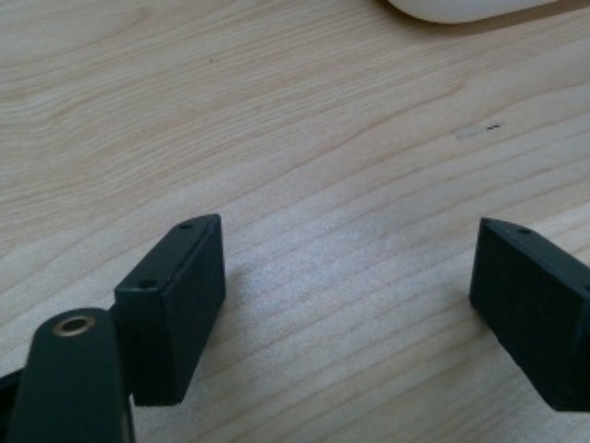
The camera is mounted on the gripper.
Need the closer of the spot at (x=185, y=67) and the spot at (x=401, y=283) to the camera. Between the spot at (x=185, y=67) and the spot at (x=401, y=283), the one closer to the camera is the spot at (x=401, y=283).
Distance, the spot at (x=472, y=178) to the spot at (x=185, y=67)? From the spot at (x=472, y=178) to the spot at (x=185, y=67) it is 10.9cm.
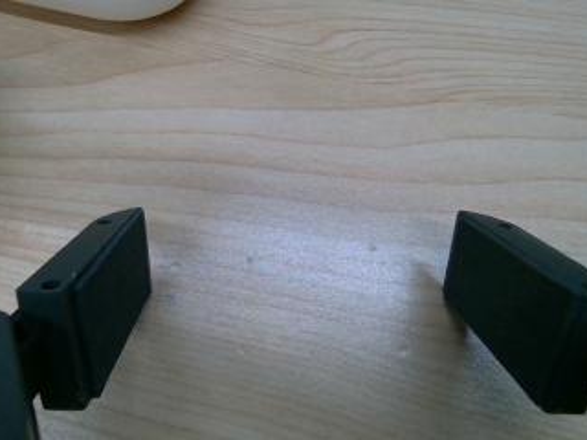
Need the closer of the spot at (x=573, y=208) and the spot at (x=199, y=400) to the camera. Between the spot at (x=573, y=208) and the spot at (x=199, y=400), the one closer to the camera is the spot at (x=199, y=400).
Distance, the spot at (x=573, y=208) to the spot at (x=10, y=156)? From the spot at (x=573, y=208) to the spot at (x=10, y=156) it is 16.5cm.
